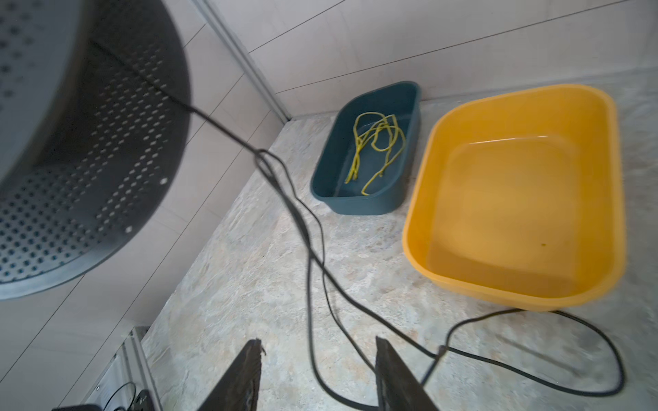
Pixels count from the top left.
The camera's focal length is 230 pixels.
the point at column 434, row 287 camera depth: 11.3 in
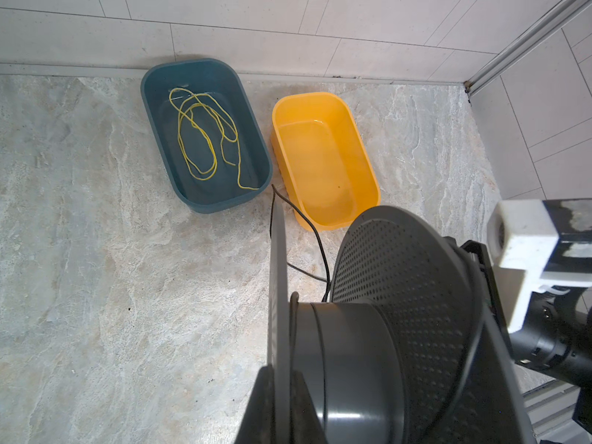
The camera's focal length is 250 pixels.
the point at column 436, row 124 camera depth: 26.7 in
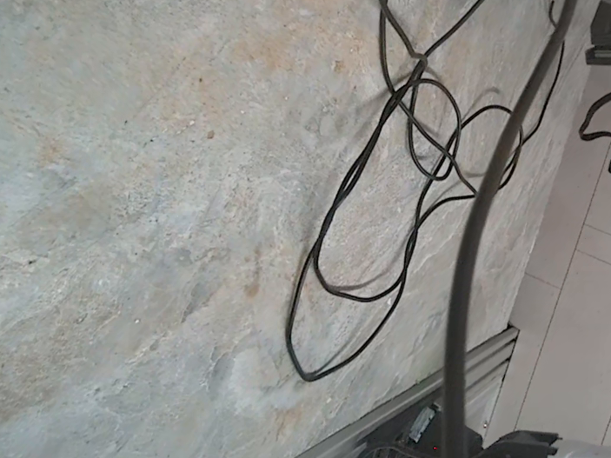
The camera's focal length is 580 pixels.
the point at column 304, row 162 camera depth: 13.0 in
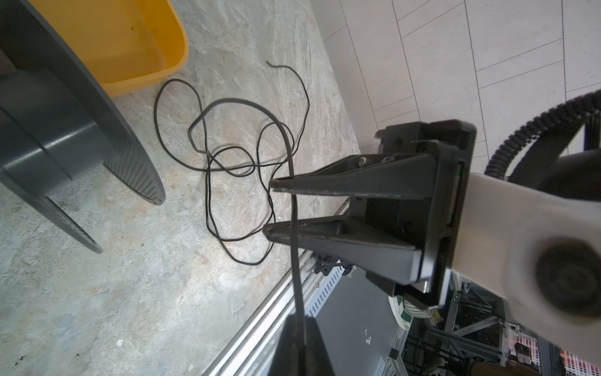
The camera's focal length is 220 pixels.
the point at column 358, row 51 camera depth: 26.4 in
